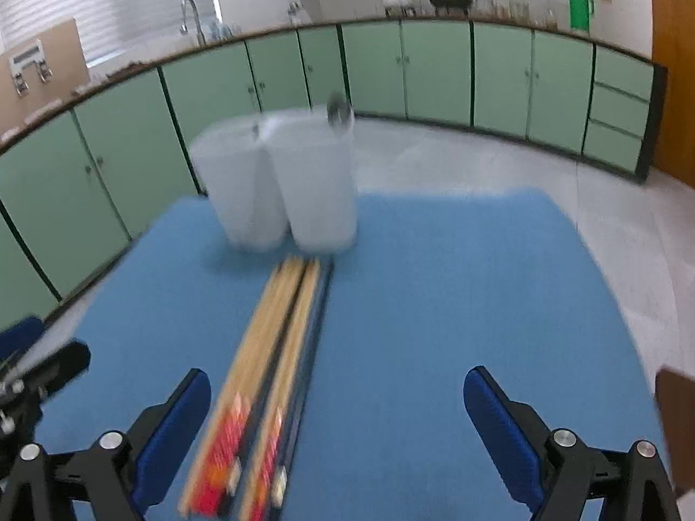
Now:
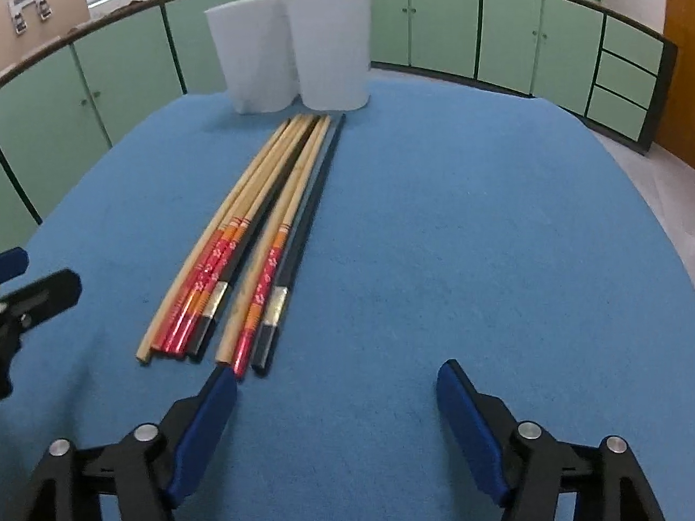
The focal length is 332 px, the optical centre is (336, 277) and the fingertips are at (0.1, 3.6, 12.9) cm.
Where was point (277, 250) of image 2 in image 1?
[277, 432]
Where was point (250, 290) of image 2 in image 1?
[258, 469]
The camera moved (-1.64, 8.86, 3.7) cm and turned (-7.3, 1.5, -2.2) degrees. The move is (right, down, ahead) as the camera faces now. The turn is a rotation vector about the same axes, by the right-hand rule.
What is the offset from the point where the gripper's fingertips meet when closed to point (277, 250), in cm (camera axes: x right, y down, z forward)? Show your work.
In image 1: (277, 432)
Lens distortion: too large to triangulate
Estimated depth ≈ 16.7 cm
Right of the camera = (x - centre x) × depth / focal length = (277 - 336) × 16.7 / 332 = -3.0 cm
Down from the camera = (y - centre y) × depth / focal length = (250 - 277) × 16.7 / 332 = -1.4 cm
Offset = (right, down, depth) - fingertips = (-3.0, -1.4, 16.7) - (0.1, 3.6, 12.9) = (-3.1, -5.0, 3.8) cm
Between the fingers? no
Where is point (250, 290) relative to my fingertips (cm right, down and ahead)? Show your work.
In image 1: (258, 469)
Lens distortion: too large to triangulate
Estimated depth ≈ 15.1 cm
Right of the camera = (x - centre x) × depth / focal length = (250 - 336) × 15.1 / 332 = -3.9 cm
Down from the camera = (y - centre y) × depth / focal length = (290 - 277) × 15.1 / 332 = 0.6 cm
Offset = (right, down, depth) - fingertips = (-3.9, 0.6, 15.1) - (0.1, 3.6, 12.9) = (-4.0, -3.0, 2.2) cm
Between the fingers? no
